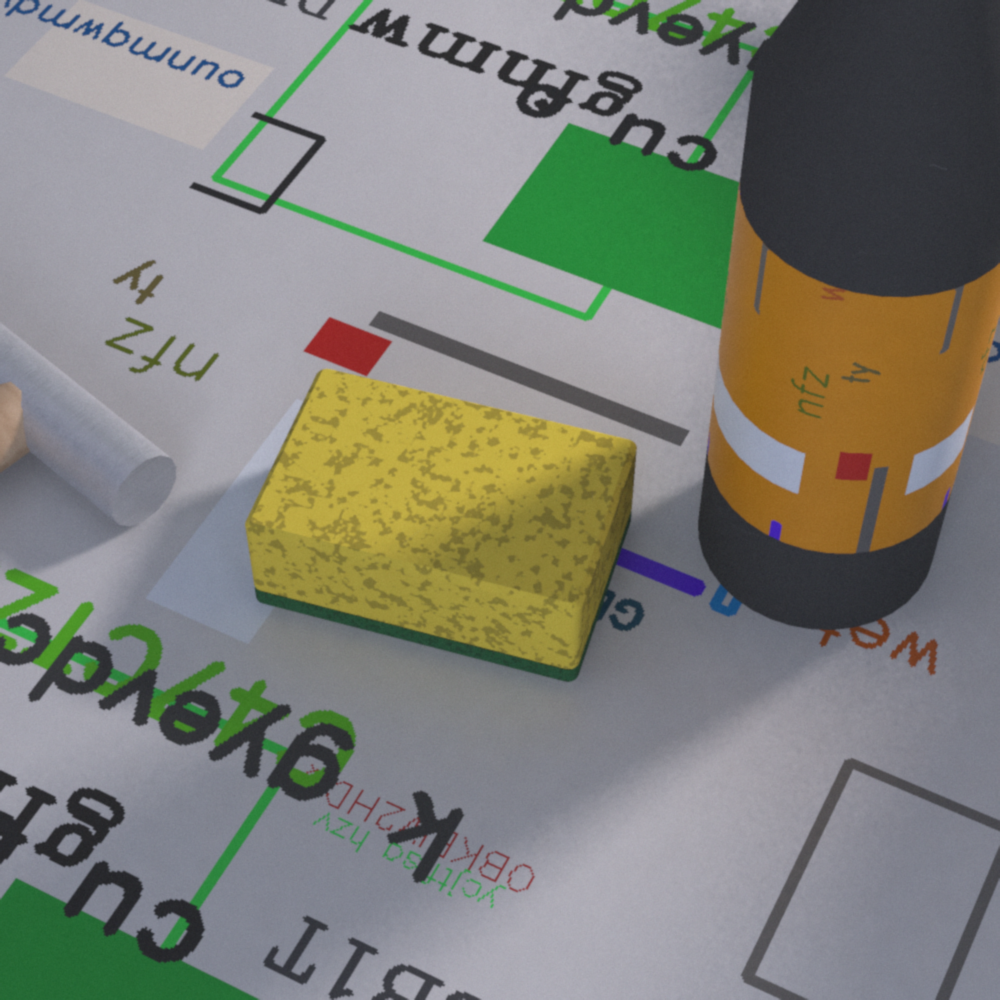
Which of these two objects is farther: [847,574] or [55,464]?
[55,464]

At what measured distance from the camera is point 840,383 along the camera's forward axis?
57.5 cm

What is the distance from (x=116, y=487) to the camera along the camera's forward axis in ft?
2.20

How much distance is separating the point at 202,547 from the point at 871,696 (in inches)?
8.50

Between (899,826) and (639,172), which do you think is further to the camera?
(639,172)

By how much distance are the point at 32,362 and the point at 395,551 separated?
15.1 cm

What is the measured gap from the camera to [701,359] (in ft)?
2.41

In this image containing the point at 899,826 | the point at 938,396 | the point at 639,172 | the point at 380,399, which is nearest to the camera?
the point at 938,396

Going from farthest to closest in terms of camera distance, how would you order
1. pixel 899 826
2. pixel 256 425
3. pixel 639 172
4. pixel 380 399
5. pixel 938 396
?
pixel 639 172 > pixel 256 425 > pixel 380 399 > pixel 899 826 > pixel 938 396

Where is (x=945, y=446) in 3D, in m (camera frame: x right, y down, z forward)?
(0.127, -0.015, 0.609)

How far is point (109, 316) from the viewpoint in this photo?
29.38 inches

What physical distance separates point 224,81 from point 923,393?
13.94 inches

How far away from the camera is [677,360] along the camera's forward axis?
73.4cm

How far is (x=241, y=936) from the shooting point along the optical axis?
1.968 ft

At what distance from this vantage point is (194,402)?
72.2cm

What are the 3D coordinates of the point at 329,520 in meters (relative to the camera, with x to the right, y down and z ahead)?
(-0.051, 0.006, 0.641)

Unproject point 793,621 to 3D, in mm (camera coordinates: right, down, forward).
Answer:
(91, 38, 664)

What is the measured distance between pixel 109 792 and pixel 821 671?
218mm

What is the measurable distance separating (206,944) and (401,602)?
117 mm

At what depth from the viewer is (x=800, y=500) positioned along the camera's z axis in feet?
2.03

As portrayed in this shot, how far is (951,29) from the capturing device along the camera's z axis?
0.50m

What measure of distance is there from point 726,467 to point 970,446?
0.12 metres
